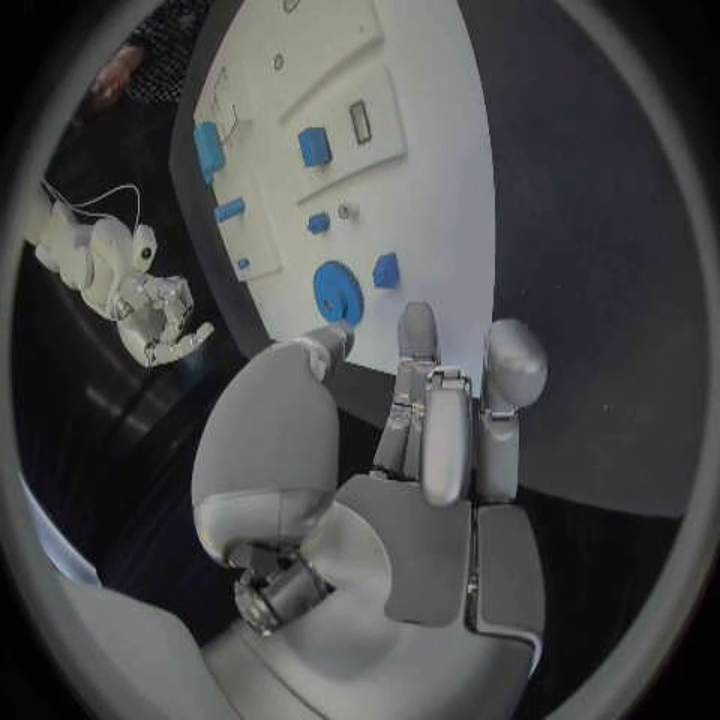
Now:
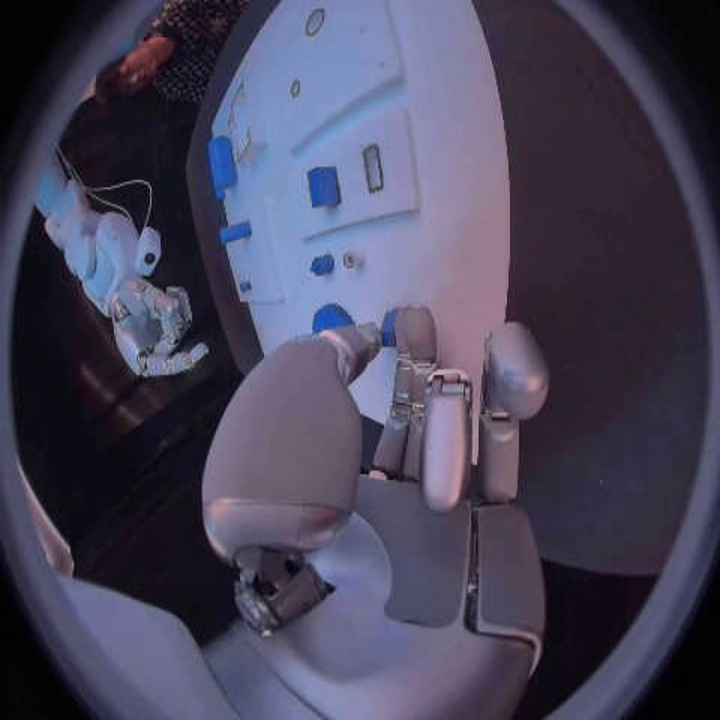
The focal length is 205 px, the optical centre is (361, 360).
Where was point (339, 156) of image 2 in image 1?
[327, 116]
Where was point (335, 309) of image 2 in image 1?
[334, 265]
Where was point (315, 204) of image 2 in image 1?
[307, 165]
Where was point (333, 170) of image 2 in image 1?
[322, 130]
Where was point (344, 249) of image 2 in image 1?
[338, 202]
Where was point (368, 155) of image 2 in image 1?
[354, 111]
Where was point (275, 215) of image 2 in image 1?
[267, 185]
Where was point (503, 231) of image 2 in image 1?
[486, 164]
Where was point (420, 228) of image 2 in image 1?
[409, 172]
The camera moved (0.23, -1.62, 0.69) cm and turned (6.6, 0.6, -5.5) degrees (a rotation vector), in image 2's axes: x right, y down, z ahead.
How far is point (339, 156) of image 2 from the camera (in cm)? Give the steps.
Same point in image 1: (327, 116)
Lens distortion: too large to triangulate
Depth by eye ≈ 11.7 cm
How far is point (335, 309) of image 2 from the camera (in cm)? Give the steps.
Same point in image 1: (334, 265)
Lens distortion: too large to triangulate
Depth by eye ≈ 18.7 cm
